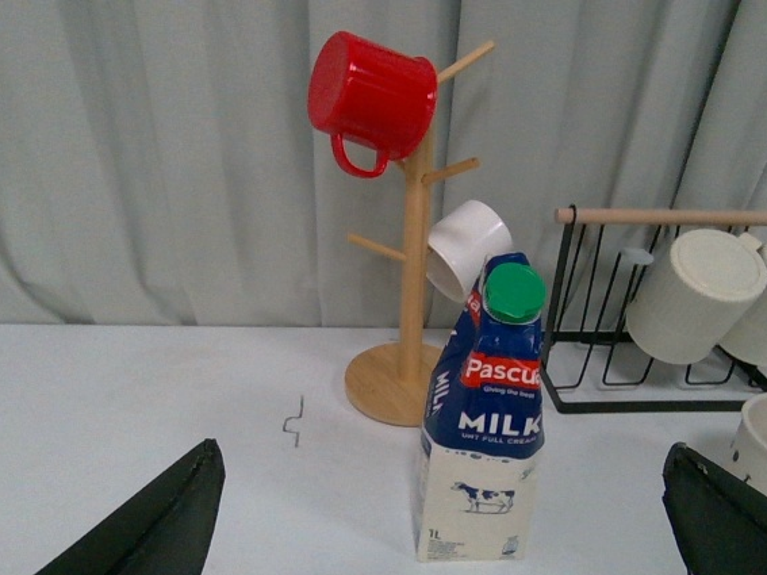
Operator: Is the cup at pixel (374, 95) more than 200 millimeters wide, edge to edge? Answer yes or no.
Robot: no
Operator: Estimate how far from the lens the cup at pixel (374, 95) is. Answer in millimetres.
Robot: 359
